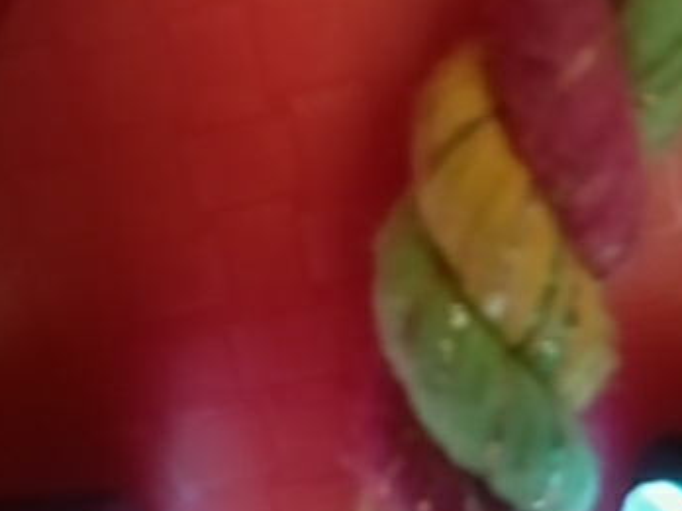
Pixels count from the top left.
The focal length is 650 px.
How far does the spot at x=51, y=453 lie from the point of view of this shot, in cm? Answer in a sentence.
The spot at x=51, y=453 lies at roughly 6.4 cm from the camera.
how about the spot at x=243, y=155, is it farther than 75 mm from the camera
No.
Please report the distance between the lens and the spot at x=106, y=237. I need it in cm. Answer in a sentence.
In camera coordinates, the spot at x=106, y=237 has a depth of 6.0 cm.
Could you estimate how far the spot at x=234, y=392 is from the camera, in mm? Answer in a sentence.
In camera coordinates, the spot at x=234, y=392 has a depth of 63 mm.
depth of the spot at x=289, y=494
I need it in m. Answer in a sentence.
The estimated depth of the spot at x=289, y=494 from the camera is 0.065 m.
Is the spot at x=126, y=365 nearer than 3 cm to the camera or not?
No.
